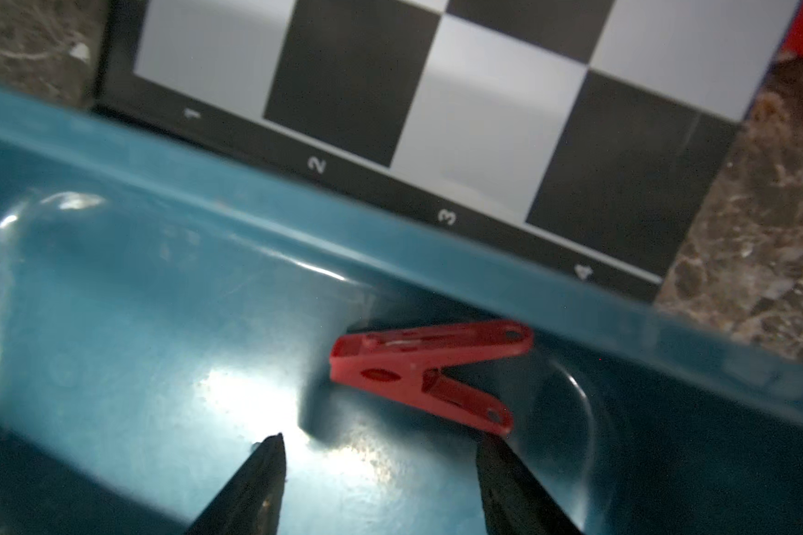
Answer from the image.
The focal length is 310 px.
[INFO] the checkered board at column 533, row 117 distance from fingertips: 0.092 meters
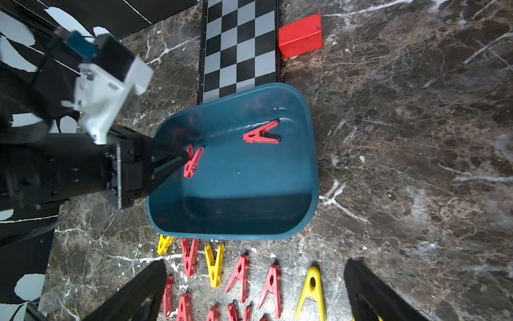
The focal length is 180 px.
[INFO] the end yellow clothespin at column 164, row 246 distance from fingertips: 0.282 meters
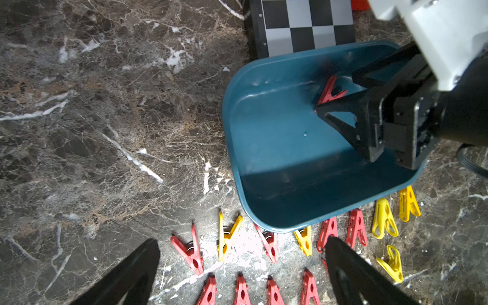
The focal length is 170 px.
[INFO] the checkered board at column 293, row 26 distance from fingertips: 0.236 meters
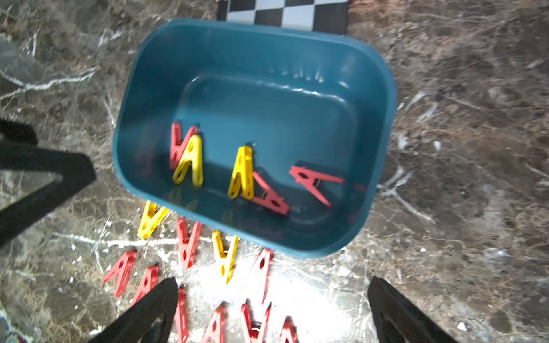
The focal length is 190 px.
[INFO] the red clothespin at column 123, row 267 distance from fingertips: 0.250 meters
